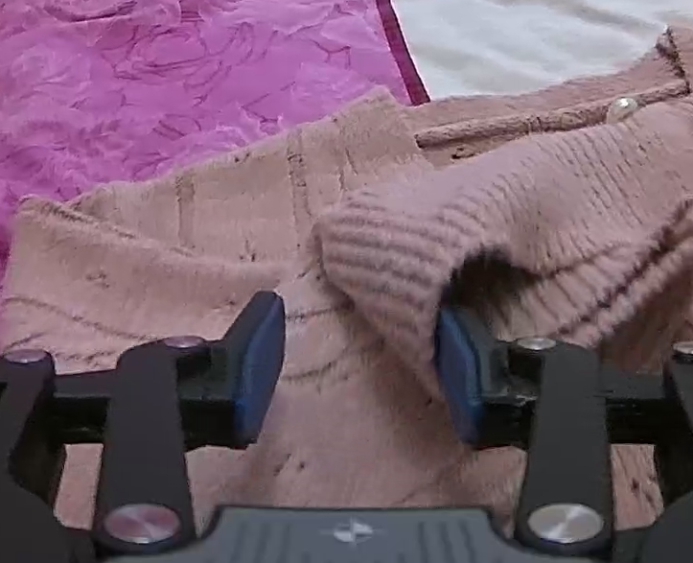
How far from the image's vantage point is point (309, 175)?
0.289 meters

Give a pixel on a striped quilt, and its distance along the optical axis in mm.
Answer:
(166, 40), 397 mm

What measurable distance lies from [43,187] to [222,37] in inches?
5.71

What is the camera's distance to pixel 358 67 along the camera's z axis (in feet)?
1.170

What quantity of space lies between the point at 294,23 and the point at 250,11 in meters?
0.037

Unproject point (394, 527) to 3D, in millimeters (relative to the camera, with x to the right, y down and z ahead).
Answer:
(4, 24, 66)

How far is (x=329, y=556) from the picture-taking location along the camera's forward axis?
0.062 m

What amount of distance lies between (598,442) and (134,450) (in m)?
0.052

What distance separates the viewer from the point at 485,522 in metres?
0.066

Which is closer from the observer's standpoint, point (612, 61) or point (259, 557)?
point (259, 557)

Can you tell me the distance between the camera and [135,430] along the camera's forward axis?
0.270 feet

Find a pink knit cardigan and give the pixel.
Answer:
(549,213)

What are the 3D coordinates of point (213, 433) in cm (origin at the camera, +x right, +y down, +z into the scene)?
(-2.0, 2.3, 10.6)

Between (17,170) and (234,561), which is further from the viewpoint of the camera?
(17,170)

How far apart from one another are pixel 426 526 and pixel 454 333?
0.214 feet

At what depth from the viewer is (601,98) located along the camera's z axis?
30.4cm

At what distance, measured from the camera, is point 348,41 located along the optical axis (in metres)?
0.374

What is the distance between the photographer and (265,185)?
288 millimetres
